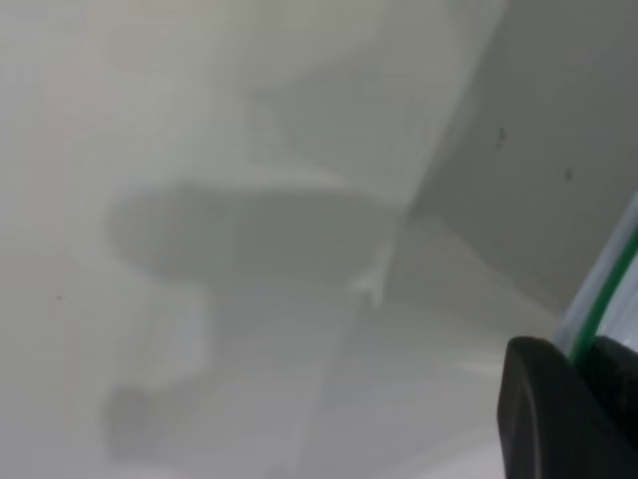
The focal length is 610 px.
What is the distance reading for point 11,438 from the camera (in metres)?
0.199

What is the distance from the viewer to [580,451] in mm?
86

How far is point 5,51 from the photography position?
7.08 inches

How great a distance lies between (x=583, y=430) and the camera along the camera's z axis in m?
0.091

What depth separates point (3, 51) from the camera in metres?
0.180

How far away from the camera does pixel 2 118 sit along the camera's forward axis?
0.596ft

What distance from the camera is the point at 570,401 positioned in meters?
0.099

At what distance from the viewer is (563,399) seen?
0.100 meters

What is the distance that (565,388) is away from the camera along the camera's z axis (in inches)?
4.05
